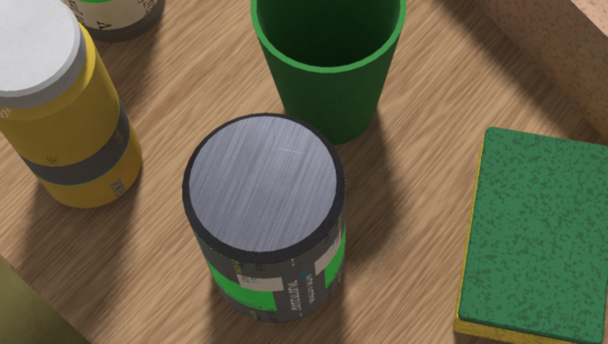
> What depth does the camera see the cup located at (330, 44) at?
52.9 centimetres.
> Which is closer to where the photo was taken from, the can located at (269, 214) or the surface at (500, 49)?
The can located at (269, 214).
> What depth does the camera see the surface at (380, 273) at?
49.7 centimetres.
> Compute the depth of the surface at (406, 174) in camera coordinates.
52.0 centimetres.
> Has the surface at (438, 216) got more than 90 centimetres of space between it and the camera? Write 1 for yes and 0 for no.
0
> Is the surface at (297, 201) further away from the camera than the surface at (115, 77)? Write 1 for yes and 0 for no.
0
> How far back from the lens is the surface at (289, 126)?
41.3 centimetres.
